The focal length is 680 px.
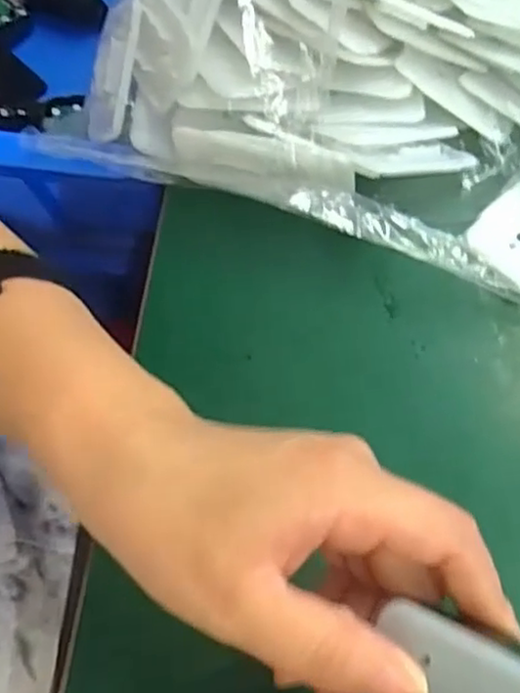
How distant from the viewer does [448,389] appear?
31.3 cm

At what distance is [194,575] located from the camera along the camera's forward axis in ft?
0.634

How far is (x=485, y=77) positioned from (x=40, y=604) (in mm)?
334

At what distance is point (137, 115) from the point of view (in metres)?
0.331

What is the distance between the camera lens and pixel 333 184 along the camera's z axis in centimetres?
30.6

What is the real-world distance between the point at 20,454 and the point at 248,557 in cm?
23.9

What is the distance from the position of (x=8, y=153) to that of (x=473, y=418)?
26.1 centimetres

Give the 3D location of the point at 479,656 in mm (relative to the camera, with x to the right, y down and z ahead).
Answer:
(58, 81, 178)

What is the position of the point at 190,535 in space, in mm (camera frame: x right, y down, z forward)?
(-17, 50, 192)

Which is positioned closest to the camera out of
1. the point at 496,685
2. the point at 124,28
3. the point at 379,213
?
the point at 496,685

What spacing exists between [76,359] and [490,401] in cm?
18.5

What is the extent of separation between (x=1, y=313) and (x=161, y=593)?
0.379 feet

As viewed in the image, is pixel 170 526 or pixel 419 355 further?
pixel 419 355

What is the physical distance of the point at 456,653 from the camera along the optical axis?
0.599 feet

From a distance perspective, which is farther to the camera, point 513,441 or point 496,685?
point 513,441

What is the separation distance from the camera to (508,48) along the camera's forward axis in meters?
0.318

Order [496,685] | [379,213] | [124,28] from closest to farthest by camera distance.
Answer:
1. [496,685]
2. [379,213]
3. [124,28]

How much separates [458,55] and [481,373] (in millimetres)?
161

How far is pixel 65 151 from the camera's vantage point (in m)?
0.340

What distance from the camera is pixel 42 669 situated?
32.7 cm

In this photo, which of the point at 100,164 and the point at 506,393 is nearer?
the point at 506,393

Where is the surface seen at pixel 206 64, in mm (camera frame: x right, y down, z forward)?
(-24, -134, 314)

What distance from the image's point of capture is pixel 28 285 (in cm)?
26.3
